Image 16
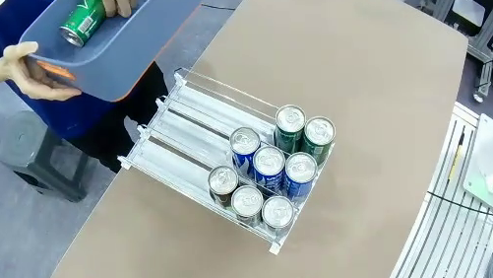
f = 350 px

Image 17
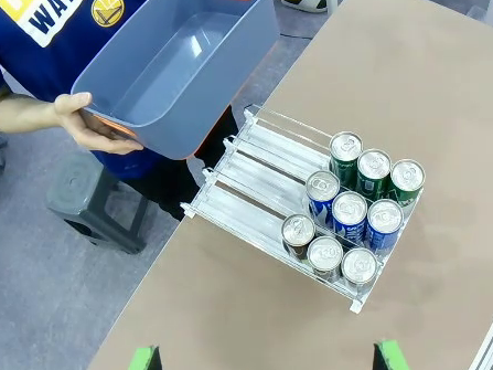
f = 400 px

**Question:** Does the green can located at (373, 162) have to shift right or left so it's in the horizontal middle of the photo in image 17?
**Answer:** left

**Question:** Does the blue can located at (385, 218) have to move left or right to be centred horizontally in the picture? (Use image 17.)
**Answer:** left

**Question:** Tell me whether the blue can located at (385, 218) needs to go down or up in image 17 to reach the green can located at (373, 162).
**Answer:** up

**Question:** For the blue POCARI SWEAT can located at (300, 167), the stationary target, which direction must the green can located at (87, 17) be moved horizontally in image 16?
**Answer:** right

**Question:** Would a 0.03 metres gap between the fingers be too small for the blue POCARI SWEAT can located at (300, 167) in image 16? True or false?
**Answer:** true

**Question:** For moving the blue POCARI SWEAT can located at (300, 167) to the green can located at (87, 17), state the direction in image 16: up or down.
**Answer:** up

